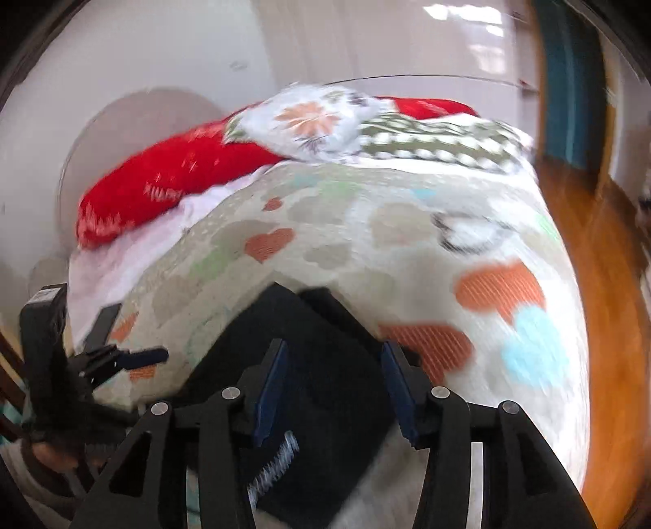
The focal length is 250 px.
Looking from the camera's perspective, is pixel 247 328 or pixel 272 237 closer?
pixel 247 328

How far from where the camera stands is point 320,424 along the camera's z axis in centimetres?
17.1

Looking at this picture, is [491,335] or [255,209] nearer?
[491,335]

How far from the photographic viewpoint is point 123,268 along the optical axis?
517 mm

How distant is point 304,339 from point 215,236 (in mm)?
363

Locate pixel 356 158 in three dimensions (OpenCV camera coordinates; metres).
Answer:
(0.065, -0.318, 0.601)

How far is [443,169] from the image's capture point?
47.3cm

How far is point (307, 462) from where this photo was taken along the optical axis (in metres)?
0.15

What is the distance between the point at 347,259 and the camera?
332 mm

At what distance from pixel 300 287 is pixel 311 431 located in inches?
7.23

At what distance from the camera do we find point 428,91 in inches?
54.87

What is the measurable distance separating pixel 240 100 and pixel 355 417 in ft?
7.63

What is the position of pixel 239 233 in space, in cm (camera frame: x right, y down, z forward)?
(-17.9, -9.1, 45.7)

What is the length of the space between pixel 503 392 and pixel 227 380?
247mm

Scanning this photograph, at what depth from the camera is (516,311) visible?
20.7cm

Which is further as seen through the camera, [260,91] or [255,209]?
[260,91]

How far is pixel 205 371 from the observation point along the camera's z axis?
0.695 feet
